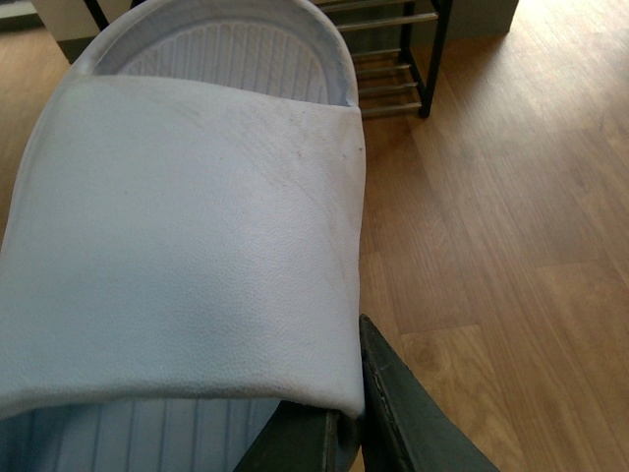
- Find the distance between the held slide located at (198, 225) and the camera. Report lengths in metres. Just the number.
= 0.070
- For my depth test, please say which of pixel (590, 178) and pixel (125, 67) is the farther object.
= pixel (590, 178)
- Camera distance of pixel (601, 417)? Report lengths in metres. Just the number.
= 0.455
